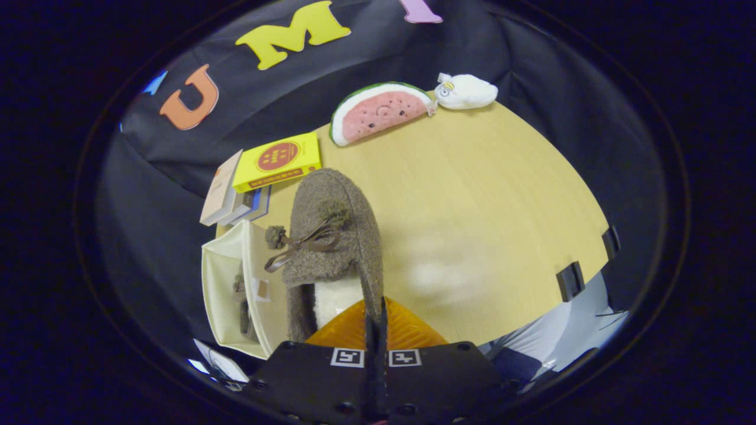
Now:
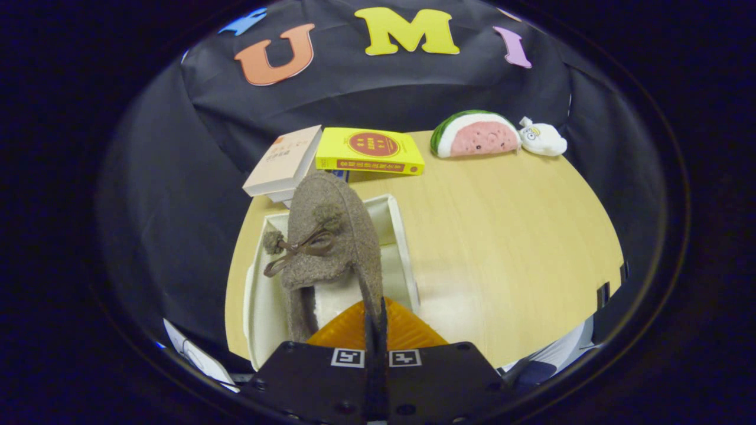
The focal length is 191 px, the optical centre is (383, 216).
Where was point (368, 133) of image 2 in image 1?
[275, 145]
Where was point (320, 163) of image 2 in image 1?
[238, 190]
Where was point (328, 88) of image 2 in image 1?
[243, 112]
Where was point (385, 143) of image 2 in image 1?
[288, 151]
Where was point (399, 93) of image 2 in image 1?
[303, 93]
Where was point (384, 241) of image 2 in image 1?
hidden
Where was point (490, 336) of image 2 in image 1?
hidden
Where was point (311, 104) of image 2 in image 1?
[236, 129]
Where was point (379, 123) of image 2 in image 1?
[297, 125]
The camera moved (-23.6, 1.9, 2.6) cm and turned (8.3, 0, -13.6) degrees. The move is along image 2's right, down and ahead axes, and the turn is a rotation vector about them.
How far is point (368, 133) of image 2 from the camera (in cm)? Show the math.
Match in image 1: (275, 145)
Lens distortion: too large to triangulate
Estimated depth ≈ 49.8 cm
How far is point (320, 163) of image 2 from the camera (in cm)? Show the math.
Match in image 1: (238, 190)
Lens distortion: too large to triangulate
Estimated depth ≈ 40.7 cm
